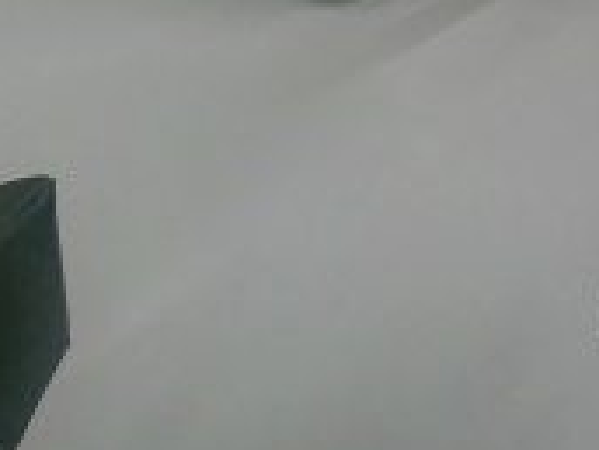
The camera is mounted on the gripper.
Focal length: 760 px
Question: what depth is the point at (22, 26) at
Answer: 0.261 m.

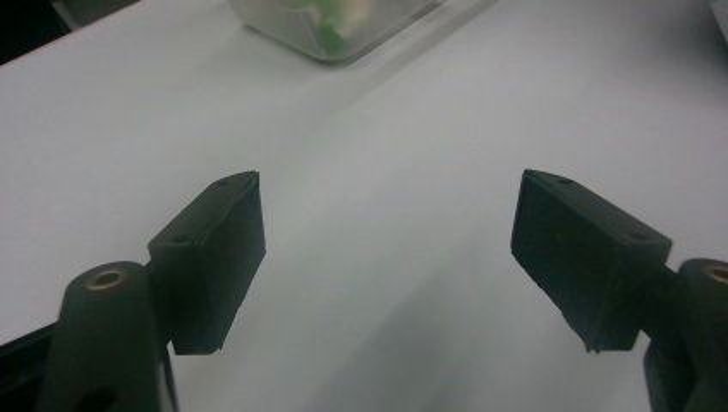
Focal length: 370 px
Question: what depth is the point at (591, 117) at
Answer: 0.183 m.

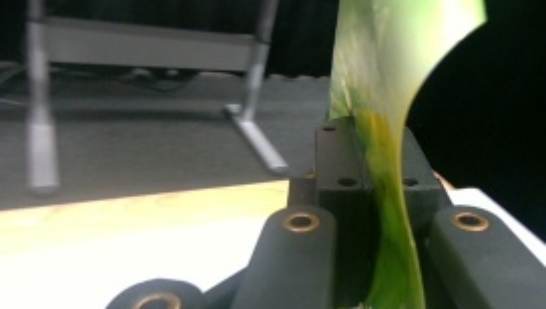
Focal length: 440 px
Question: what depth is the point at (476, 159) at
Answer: 1.312 m.

